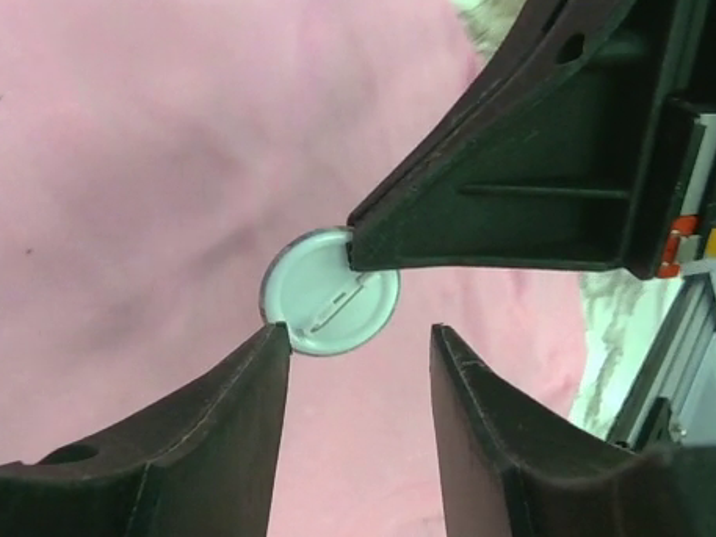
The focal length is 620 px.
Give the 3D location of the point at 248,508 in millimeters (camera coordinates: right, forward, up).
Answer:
(-19, 108, -42)

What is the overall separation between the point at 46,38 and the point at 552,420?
20.5cm

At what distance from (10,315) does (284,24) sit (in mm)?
172

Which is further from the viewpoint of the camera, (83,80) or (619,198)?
(83,80)

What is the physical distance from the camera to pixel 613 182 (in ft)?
0.57

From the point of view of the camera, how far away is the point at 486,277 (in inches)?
15.14

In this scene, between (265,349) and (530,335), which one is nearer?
(265,349)

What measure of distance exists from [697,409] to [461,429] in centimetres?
70.2

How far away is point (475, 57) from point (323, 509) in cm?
28.6

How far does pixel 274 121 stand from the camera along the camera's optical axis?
0.28m

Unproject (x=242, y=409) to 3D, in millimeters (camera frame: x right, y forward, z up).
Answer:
(-19, 102, -23)

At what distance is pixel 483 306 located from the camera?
38.0 centimetres

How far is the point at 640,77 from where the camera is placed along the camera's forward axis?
15.8cm

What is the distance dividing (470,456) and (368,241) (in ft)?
0.33

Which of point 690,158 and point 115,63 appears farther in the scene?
point 115,63

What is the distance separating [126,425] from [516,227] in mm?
128

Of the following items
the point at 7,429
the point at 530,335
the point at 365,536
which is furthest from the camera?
the point at 530,335

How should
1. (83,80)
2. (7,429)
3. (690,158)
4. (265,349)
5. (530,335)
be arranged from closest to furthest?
(265,349) → (690,158) → (7,429) → (83,80) → (530,335)

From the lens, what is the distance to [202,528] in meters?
0.08

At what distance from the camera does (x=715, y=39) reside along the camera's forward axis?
0.15 m

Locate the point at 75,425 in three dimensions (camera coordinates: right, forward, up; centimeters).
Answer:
(-9.3, 20.6, -5.2)

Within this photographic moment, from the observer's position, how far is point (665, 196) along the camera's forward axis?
0.536 ft

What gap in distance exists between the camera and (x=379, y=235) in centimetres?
17.7
